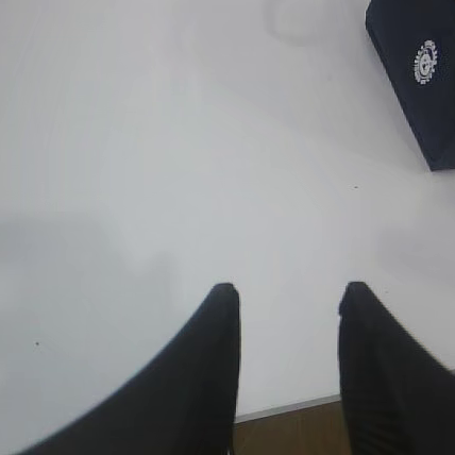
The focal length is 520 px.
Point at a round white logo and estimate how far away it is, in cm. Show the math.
Position in the image: (426, 56)
Endpoints: (419, 82), (432, 42)
Size in the image = √((432 - 419)² + (82 - 42)²) = 42 px
Physical size ≈ 3.8 cm
Depth = focal length × physical size / size in the image = 520 × 3.8 / 42 = 47.0 cm
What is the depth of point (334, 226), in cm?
42.2
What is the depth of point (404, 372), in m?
0.080
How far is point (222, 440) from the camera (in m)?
0.097
